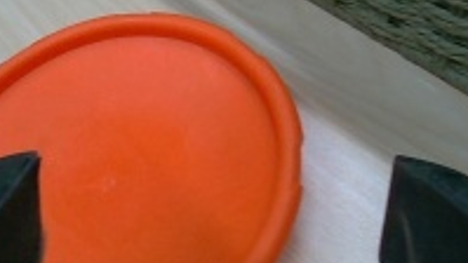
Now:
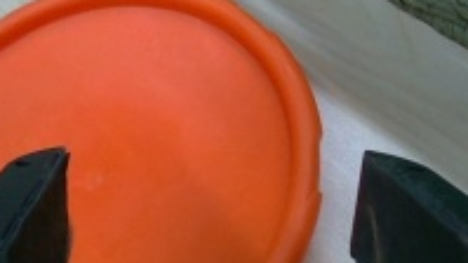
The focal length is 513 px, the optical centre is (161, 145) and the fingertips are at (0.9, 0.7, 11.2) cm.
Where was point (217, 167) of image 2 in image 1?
[213, 170]
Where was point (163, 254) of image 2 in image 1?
[166, 243]
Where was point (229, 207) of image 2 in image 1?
[222, 203]
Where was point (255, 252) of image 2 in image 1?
[244, 239]
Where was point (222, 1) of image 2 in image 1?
[219, 31]
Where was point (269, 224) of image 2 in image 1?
[256, 216]
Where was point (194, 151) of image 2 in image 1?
[193, 157]
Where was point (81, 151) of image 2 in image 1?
[95, 158]
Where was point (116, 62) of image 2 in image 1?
[127, 83]
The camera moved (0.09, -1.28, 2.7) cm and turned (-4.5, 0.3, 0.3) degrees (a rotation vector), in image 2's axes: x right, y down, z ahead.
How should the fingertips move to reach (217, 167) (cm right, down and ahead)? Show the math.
In image 1: (213, 170)
Lens distortion: small
Corrected for the turn = (213, 170) rotated by (4.5, -0.3, -0.3) degrees = (210, 129)
Disparity in y = 129 - 167 = -38 px
Pixels from centre = 129 - 145 = -16 px
Depth = (focal length * move down - pixels from centre * move ahead) / disparity = (513 * (-1.28) - (-16) * 2.7) / (-38) = (-656.64 - (-43.2)) / (-38) = -613.44 / (-38) = 16.1 cm
Right of the camera = (x - centre x) * depth / focal length = (217 - 161) * 16.1 / 513 = 1.8 cm
Down from the camera = (y - centre y) * depth / focal length = (167 - 145) * 16.1 / 513 = 0.7 cm
From the fingertips = (right, down, depth) - fingertips = (1.8, 0.7, 16.1) - (0.9, 0.7, 11.2) = (0.9, 0.0, 4.9) cm
Between the fingers? no
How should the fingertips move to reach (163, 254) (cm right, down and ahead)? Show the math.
In image 1: (166, 243)
Lens distortion: small
Corrected for the turn = (166, 243) rotated by (4.5, -0.3, -0.3) degrees = (164, 202)
Disparity in y = 202 - 254 = -52 px
Pixels from centre = 202 - 145 = 57 px
Depth = (focal length * move down - pixels from centre * move ahead) / disparity = (513 * (-1.28) - 57 * 2.7) / (-52) = (-656.64 - 153.9) / (-52) = -810.54 / (-52) = 15.6 cm
Right of the camera = (x - centre x) * depth / focal length = (163 - 161) * 15.6 / 513 = 0.1 cm
Down from the camera = (y - centre y) * depth / focal length = (254 - 145) * 15.6 / 513 = 3.3 cm
From the fingertips = (right, down, depth) - fingertips = (0.1, 3.3, 15.6) - (0.9, 0.7, 11.2) = (-0.8, 2.6, 4.4) cm
Between the fingers? no
